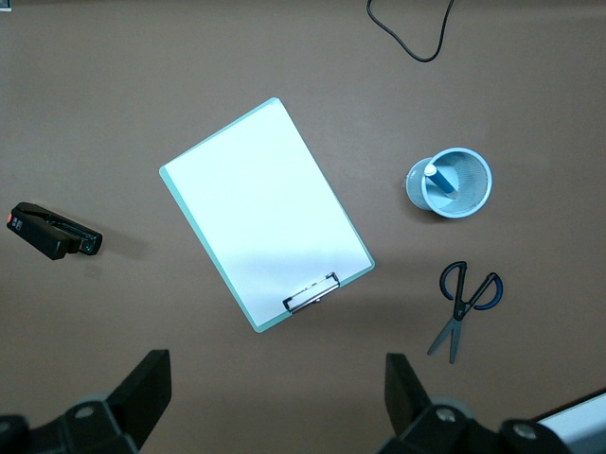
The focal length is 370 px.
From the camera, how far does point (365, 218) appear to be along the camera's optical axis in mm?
573

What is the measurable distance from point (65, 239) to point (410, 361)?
1.812 feet

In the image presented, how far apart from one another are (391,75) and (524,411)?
1.879 ft

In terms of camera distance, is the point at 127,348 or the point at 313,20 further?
the point at 127,348

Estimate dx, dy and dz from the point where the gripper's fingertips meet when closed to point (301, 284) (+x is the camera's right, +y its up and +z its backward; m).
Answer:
(0.005, -0.028, -0.418)

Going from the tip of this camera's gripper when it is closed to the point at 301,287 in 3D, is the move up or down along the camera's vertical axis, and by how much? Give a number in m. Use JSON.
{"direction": "down", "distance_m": 0.033}

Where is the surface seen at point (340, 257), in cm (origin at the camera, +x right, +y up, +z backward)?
(5.5, -4.6, -57.7)

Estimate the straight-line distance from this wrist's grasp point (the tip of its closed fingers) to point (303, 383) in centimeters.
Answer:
47.5

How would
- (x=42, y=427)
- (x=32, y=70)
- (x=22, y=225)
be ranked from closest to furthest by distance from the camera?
(x=42, y=427)
(x=22, y=225)
(x=32, y=70)

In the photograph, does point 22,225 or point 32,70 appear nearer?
point 22,225

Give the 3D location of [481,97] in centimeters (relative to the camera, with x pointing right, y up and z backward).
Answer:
(26.7, 19.8, -55.1)

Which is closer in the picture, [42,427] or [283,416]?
[42,427]

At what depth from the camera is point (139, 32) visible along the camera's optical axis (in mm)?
568

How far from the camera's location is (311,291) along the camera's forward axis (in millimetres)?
578

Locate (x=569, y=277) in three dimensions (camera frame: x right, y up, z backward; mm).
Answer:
(411, -76, -564)

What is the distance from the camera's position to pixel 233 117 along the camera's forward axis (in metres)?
0.570

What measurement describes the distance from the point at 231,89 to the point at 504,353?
23.54 inches

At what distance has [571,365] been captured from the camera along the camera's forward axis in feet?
1.880

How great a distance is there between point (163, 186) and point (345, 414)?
1.554 feet

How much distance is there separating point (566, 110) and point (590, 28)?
11.9cm

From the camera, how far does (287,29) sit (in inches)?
21.92

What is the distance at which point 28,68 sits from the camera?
57.9 cm

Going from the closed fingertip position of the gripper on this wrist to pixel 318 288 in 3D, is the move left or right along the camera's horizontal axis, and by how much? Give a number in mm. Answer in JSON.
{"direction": "right", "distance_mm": 32}

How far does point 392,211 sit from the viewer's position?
57.0 centimetres

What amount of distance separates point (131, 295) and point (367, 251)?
0.392m

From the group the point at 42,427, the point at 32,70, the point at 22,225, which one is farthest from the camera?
the point at 32,70

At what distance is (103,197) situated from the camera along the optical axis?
0.590 metres
